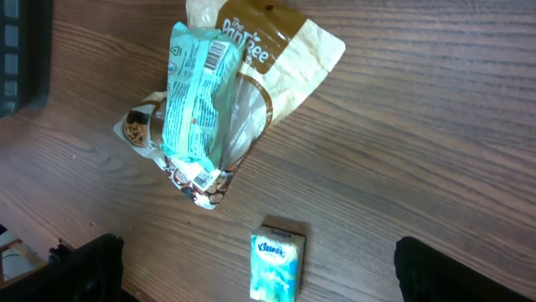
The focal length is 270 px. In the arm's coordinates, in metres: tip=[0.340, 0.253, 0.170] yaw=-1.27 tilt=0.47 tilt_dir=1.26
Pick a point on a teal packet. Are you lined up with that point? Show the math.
Teal packet: pixel (205, 53)
Going straight down, the gripper lands at: (338, 159)
Offset right in the image ≈ -0.109 m
Offset up in the image ≈ 0.094 m
Image right, in the arm's axes = (cos(yaw), sin(yaw)) = (cos(-1.27), sin(-1.27)) = (0.296, -0.955)
Image up, in the arm's axes = (-sin(yaw), cos(yaw)) = (0.955, 0.296)
Move = offset right × image right + offset up × image up = -0.109 × (0.296, -0.955) + 0.094 × (0.955, 0.296) = (0.058, 0.132) m
Goal = tip + move = (0.340, 0.253) + (0.058, 0.132) = (0.398, 0.385) m
Distance to move = √(0.058² + 0.132²) = 0.144 m
Lined up (within 0.02 m)? 0.144 ≥ 0.02, so no
